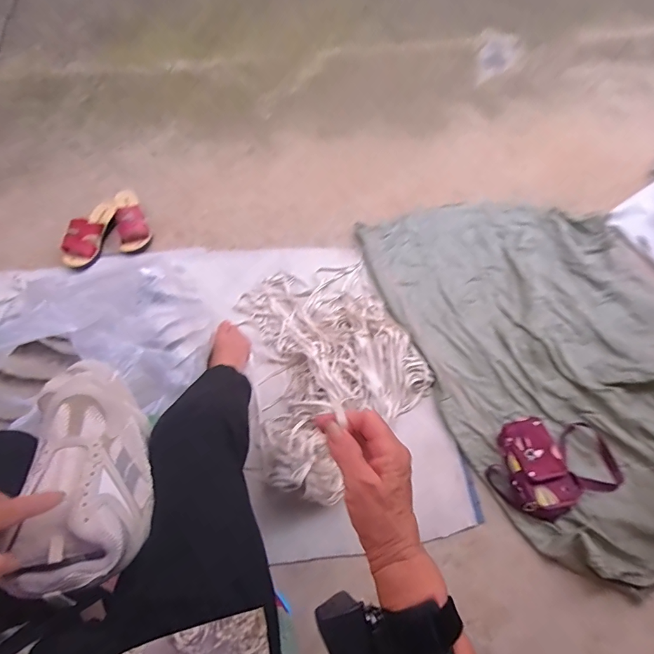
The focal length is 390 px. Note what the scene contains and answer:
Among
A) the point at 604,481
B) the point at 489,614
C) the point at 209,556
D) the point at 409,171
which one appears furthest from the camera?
the point at 409,171

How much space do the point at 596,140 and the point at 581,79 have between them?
0.447 meters

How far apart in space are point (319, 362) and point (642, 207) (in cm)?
122.9

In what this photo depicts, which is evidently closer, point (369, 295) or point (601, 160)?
point (369, 295)

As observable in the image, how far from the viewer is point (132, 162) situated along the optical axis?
1.312m

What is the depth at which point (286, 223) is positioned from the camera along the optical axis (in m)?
1.180

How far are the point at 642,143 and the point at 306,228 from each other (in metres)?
1.304

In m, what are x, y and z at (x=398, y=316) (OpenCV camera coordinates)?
(0.185, -0.027, 1.024)

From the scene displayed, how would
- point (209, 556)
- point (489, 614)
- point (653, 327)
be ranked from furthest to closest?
1. point (653, 327)
2. point (489, 614)
3. point (209, 556)

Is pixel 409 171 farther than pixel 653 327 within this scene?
Yes

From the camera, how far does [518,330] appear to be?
102.2 cm

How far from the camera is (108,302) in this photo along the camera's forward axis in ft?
2.295

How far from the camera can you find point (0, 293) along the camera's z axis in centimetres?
101.2

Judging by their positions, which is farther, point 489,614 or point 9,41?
point 9,41

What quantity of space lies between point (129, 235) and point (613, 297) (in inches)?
52.71

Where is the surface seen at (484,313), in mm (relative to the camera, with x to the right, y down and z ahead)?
(416, -36, 1040)

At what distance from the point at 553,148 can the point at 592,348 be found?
0.774 meters

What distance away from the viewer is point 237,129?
1.378 metres

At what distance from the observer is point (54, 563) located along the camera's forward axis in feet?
1.206

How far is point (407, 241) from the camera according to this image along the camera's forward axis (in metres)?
1.154

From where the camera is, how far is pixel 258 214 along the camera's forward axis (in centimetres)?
119.6

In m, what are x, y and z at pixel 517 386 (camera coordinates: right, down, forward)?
(0.463, 0.144, 0.959)

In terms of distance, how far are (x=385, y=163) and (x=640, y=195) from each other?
86.4cm
